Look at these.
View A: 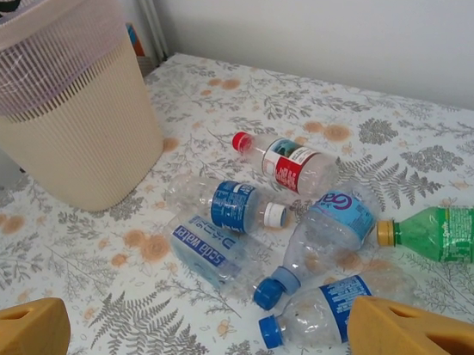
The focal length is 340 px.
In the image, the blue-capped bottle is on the right.
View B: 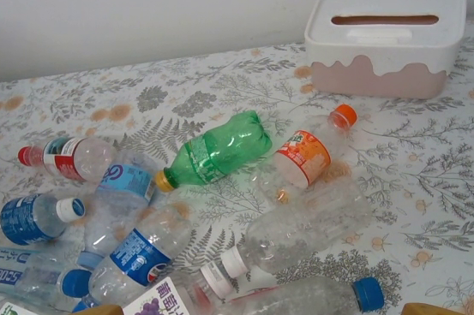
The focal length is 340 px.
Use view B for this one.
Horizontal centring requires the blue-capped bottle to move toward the right.
